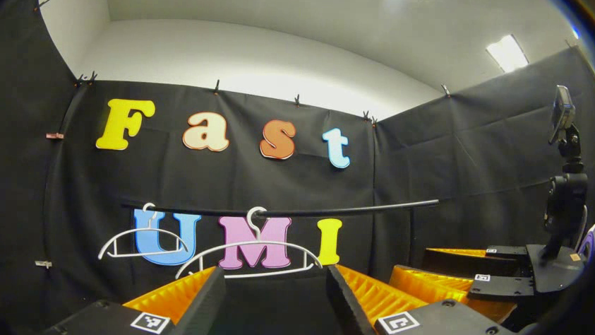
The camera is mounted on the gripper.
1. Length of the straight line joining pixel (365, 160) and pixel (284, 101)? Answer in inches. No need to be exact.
21 inches
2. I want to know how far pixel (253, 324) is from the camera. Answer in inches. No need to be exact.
30 inches
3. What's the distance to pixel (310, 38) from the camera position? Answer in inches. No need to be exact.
78 inches
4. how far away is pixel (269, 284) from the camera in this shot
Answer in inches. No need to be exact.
34 inches
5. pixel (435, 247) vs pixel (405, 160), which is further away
Pixel (405, 160)
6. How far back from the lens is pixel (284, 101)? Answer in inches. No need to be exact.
45 inches
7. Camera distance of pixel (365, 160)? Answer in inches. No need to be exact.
42 inches
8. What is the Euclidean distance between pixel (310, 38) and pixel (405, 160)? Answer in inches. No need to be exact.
70 inches
